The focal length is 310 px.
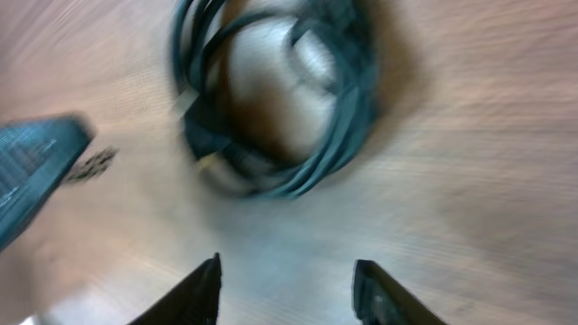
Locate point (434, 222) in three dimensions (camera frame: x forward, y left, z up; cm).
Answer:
(13.7, -6.5, -2.7)

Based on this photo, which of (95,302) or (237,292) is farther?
(95,302)

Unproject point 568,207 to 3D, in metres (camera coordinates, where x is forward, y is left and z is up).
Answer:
(0.108, -0.100, -0.016)

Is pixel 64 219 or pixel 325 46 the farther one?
pixel 64 219

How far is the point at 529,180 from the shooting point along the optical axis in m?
0.113

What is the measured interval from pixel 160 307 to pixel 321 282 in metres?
0.136

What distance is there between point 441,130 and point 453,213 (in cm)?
3.6

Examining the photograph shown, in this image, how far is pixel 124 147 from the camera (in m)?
0.285

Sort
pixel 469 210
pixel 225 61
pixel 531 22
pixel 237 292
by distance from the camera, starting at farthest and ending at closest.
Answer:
1. pixel 237 292
2. pixel 225 61
3. pixel 469 210
4. pixel 531 22

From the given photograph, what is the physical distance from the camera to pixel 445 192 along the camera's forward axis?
131 millimetres

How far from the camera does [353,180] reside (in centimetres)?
15.6

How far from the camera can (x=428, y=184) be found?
0.441 ft

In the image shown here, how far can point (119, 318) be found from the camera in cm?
40.8

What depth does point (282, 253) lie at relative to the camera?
0.648 feet

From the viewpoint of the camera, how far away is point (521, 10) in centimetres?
10.3

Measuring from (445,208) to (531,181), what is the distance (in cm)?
3.2

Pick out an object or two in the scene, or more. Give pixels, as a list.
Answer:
- cable [357, 104]

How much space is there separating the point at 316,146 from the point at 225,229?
0.343 feet
